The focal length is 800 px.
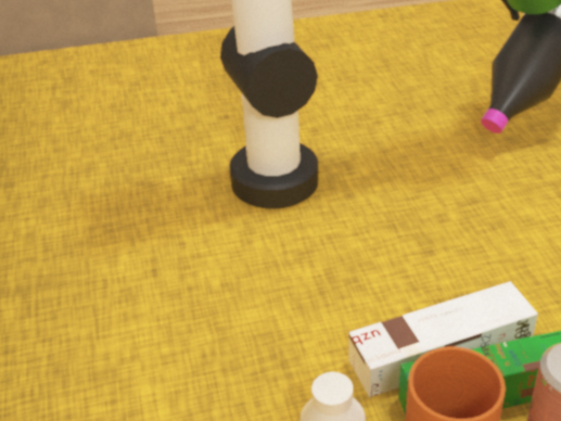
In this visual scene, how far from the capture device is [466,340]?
72.5 cm

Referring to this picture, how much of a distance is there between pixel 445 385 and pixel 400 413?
67 mm

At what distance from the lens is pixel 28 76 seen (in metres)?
1.23

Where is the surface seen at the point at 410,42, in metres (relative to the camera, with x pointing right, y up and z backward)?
(0.210, 0.271, -1.277)

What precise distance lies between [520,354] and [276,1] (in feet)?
1.37

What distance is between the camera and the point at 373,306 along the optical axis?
81.5 centimetres

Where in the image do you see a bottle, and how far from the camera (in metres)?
[555,32], 0.977 metres

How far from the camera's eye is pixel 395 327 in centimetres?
73.8

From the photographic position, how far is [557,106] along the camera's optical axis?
3.627 feet

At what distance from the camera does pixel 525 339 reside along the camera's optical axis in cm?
70.7

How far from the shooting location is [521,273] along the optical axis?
2.760ft

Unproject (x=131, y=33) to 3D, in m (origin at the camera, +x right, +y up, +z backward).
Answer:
(-0.491, 0.589, -2.703)

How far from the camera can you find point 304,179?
939 millimetres
